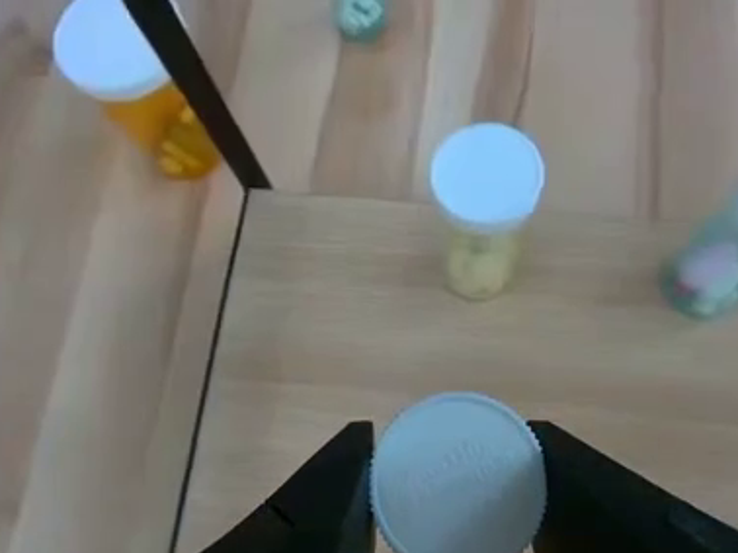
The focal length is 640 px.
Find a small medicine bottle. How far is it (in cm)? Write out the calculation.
Position in the image: (489, 172)
Edge pixels: (440, 212), (533, 212)
Size in pixels = 533 − 440 = 93 px
Actual size ≈ 2.1 cm
Depth = focal length × actual size ÷ size in pixels = 640 × 2.1 ÷ 93 = 14.5 cm
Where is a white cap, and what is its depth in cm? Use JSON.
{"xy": [457, 477], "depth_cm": 9.1}
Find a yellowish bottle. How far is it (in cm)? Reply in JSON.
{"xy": [106, 59], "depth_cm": 21.3}
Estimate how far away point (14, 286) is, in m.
0.266
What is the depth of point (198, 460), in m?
0.196
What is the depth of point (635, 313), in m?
0.199
